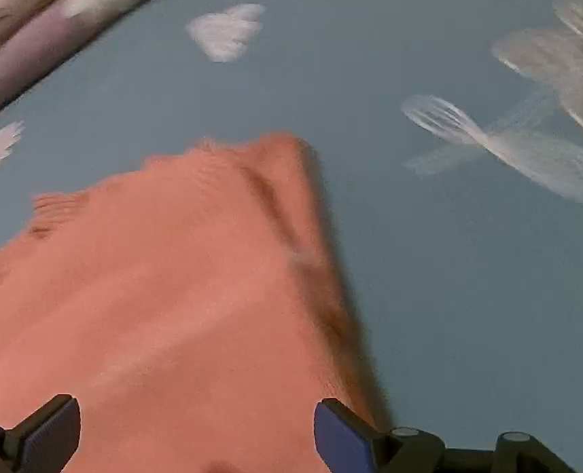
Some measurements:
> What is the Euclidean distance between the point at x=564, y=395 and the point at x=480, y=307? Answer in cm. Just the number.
5.1
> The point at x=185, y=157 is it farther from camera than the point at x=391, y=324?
yes
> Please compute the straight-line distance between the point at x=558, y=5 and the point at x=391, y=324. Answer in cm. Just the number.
26.6
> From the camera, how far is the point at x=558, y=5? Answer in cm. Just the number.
29.7
